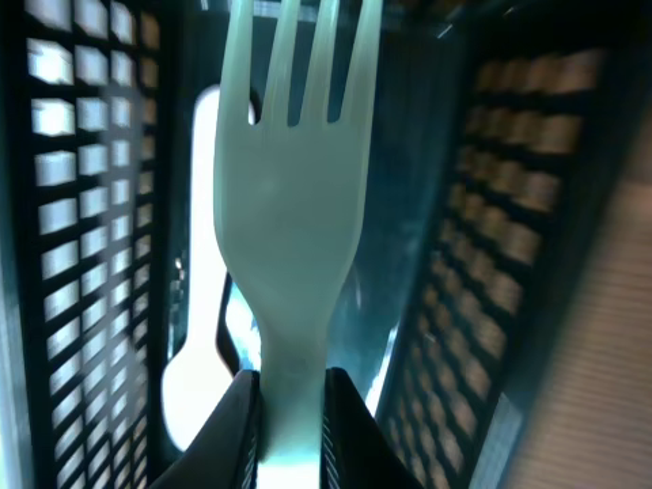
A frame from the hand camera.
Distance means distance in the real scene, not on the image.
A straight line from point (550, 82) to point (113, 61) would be 11 cm long.
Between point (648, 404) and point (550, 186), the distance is 15 cm.
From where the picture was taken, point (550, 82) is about 11 cm away.
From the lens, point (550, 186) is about 10 cm away.
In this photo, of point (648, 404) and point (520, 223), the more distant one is point (648, 404).
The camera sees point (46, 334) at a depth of 11 cm.
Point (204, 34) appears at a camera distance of 15 cm.
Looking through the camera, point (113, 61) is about 12 cm away.
